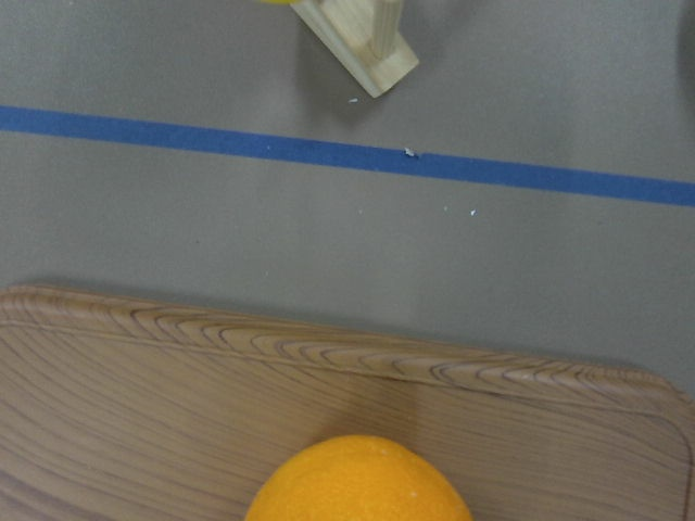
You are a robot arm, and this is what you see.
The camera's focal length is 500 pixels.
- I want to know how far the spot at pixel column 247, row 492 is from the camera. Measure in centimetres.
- around 18.7 cm
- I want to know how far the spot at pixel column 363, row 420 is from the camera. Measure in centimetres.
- around 18.9 cm
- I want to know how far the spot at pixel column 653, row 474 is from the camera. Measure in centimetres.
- around 19.1 cm
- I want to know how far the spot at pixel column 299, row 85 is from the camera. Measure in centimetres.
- around 20.7 cm
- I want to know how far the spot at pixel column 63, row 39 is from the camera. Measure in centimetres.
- around 20.6 cm
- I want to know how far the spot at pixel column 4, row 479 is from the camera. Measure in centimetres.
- around 18.5 cm
